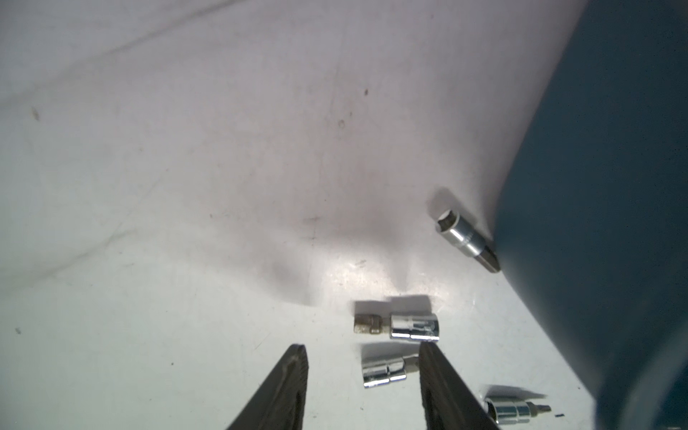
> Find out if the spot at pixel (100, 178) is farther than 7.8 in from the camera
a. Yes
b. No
b.
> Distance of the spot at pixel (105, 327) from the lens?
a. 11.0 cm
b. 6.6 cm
a.
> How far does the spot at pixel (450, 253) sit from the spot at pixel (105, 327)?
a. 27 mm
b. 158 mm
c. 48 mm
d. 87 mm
b.
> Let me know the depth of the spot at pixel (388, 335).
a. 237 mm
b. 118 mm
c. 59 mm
b.
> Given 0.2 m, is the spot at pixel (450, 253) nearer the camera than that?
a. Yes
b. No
a.
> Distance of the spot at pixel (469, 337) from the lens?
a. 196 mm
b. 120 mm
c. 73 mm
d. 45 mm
b.
